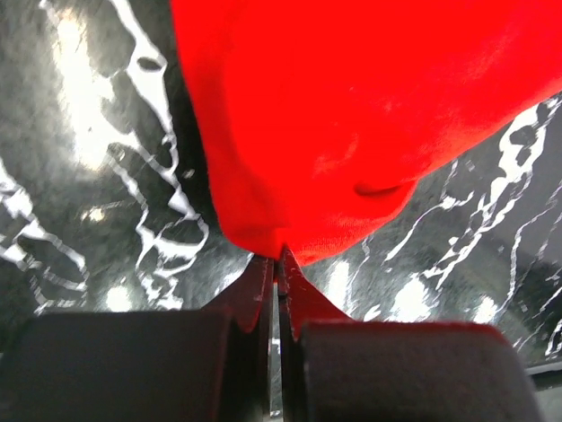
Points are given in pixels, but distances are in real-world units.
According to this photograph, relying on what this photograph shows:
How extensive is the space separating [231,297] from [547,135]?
16.2cm

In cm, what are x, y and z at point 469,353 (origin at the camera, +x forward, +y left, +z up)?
(3.2, -1.7, -1.3)

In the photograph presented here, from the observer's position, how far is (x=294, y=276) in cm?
10.9

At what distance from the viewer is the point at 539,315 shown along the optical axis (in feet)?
0.787

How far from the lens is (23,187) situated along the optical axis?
0.373ft

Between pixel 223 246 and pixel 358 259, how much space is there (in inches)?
2.60

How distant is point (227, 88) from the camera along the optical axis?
109 millimetres

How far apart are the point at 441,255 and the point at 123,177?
155 mm

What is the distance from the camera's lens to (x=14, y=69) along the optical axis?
0.098 metres

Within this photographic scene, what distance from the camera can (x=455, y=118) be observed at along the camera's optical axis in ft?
0.420

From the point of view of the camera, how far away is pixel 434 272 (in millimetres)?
188

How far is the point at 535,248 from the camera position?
200mm

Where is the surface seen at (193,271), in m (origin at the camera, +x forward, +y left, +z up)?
(0.147, 0.037, -0.025)

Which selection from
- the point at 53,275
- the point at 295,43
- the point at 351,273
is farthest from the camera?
the point at 351,273

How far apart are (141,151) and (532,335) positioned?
11.37 inches

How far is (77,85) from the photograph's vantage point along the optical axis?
10.4cm

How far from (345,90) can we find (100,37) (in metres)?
0.076

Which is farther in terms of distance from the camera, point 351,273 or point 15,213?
point 351,273

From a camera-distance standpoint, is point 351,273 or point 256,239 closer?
point 256,239

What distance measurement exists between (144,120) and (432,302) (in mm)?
177

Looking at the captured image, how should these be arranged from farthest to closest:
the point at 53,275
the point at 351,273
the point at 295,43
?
the point at 351,273 → the point at 53,275 → the point at 295,43

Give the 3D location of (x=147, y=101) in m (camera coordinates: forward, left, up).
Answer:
(0.110, 0.042, 0.035)
